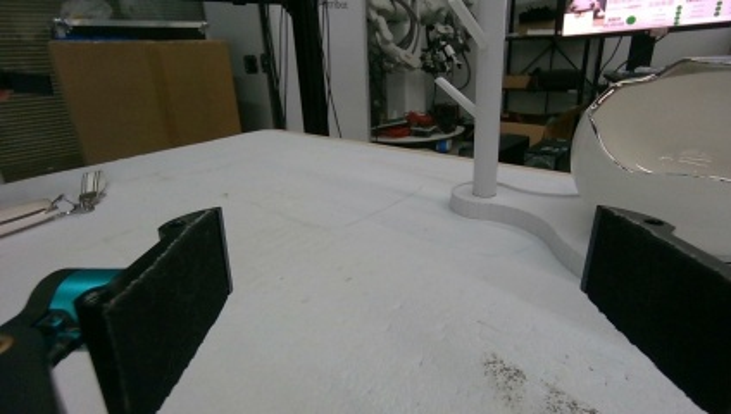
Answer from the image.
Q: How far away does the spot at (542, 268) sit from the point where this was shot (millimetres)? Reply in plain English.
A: 233 mm from the camera.
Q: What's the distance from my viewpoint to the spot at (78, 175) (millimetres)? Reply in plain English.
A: 534 mm, roughly.
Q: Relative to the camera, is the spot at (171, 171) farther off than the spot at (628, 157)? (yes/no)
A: Yes.
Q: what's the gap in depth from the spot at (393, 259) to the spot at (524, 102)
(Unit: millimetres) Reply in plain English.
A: 2616 mm.
